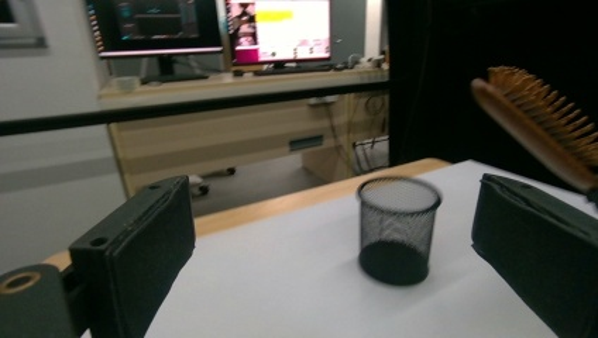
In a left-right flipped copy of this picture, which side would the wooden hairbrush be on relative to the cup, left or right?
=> Left
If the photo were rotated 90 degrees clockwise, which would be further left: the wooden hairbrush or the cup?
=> The cup
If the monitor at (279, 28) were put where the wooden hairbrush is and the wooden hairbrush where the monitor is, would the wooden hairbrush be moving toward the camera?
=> No
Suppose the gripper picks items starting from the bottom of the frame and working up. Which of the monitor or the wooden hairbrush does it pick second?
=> The monitor
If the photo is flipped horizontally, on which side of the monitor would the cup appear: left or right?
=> Left
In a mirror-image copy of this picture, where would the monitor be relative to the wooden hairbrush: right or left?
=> Right
